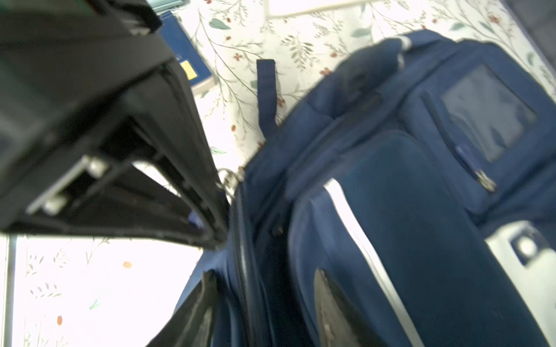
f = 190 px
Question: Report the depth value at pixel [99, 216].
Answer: 74 mm.

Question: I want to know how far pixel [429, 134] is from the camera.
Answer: 192 mm.

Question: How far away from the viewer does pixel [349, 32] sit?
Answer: 290 mm.

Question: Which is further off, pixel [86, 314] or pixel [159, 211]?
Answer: Pixel [86, 314].

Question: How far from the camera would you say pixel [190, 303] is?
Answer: 67 mm.

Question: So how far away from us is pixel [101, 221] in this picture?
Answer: 73 mm.

